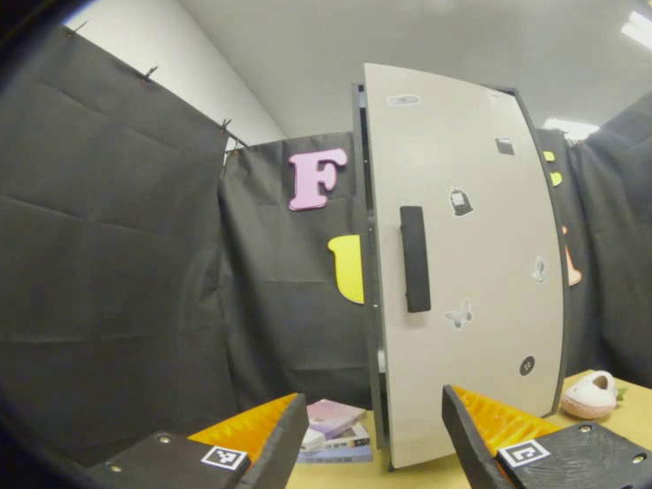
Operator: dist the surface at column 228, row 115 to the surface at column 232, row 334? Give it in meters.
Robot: It comes to 2.009 m.
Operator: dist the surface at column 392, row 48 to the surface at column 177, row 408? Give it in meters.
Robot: It comes to 3.166 m.
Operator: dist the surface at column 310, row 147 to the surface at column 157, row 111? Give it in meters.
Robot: It comes to 0.872 m.
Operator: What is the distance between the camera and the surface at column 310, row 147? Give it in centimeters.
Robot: The camera is 150.5 cm from the surface at column 310, row 147.
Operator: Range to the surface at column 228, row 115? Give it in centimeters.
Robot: Its depth is about 211.2 cm.
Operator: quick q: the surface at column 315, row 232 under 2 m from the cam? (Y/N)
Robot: Y
